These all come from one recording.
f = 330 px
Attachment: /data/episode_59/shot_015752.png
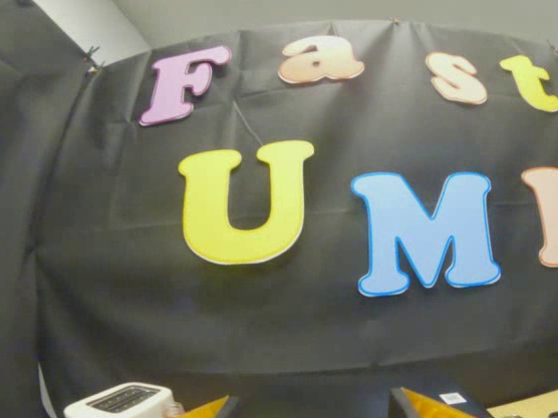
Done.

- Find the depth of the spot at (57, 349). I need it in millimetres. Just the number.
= 683
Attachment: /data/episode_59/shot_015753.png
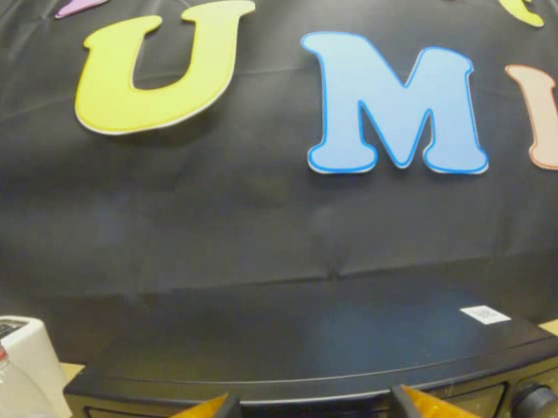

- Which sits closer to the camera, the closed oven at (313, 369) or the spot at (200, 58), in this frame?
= closed oven at (313, 369)
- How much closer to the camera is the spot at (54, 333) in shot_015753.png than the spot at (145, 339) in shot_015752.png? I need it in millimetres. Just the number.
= 242
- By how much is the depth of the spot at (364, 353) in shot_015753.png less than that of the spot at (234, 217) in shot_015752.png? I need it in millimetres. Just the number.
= 620
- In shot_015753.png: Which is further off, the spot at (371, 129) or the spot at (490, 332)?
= spot at (371, 129)
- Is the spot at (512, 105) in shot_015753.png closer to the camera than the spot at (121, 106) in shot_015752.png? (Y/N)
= Y
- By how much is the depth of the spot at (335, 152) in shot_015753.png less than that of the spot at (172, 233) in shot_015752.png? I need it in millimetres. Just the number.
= 271
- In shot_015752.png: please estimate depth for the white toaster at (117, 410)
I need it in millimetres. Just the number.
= 396
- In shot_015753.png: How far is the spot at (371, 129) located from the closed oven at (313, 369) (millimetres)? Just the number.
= 468
